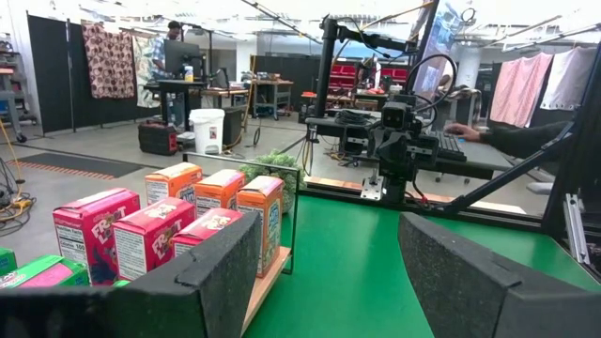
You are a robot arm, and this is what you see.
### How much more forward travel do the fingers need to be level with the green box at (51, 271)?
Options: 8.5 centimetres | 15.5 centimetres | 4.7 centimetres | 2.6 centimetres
8.5 centimetres

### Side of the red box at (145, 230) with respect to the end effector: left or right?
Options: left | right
left

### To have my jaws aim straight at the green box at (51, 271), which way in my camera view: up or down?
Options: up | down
down

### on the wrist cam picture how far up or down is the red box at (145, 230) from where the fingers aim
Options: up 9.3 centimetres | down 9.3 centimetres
down 9.3 centimetres

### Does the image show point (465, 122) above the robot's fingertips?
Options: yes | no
yes

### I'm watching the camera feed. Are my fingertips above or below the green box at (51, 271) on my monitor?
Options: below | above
above

